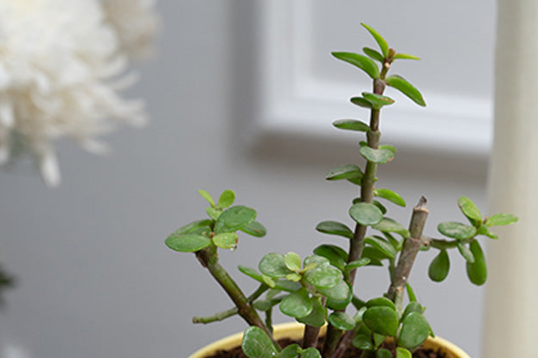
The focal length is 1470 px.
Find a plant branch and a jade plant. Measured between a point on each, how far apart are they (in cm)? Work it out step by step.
Plant branch: at (408, 252), depth ≈ 57.6 cm
Jade plant: at (339, 267), depth ≈ 56.4 cm
Gap across the image ≈ 2.8 cm
Depth gap = 57.6 − 56.4 = 1.2 cm
Straight-line distance = √(gap across the image² + depth gap²) = √(2.8² + 1.2²) = 3.0 cm
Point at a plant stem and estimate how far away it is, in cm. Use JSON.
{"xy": [360, 230], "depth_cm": 57.0}
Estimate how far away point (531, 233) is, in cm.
69.6
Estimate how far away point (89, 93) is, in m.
0.735
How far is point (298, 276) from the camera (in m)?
0.542
